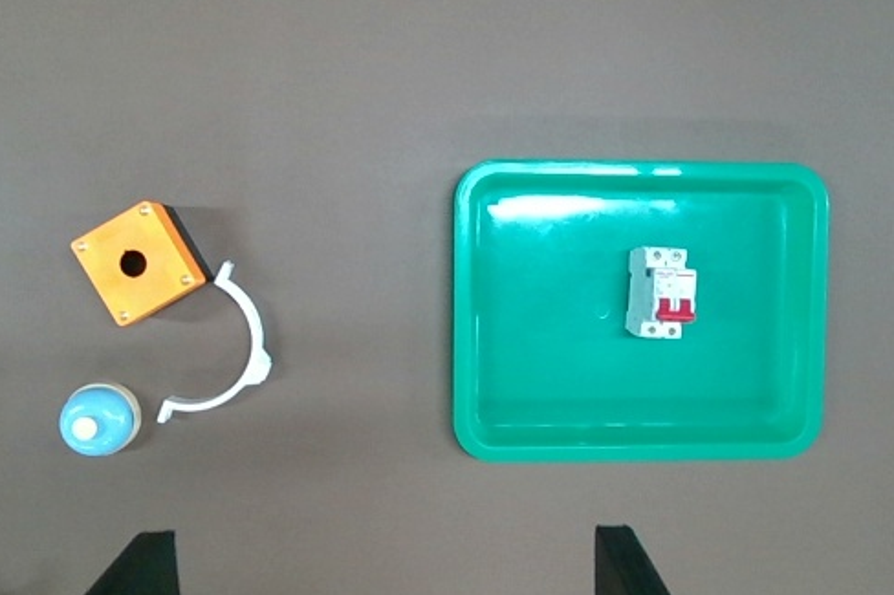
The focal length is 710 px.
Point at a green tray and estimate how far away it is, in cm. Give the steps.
Location: (552, 379)
Edges: (455, 311), (825, 311)
Span in the image = 825 − 455 = 370 px
Physical span ≈ 32.8 cm
Depth = focal length × physical span / span in the image = 710 × 32.8 / 370 = 62.9 cm
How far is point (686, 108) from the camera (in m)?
0.641
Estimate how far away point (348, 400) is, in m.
0.640
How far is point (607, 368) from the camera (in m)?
0.649
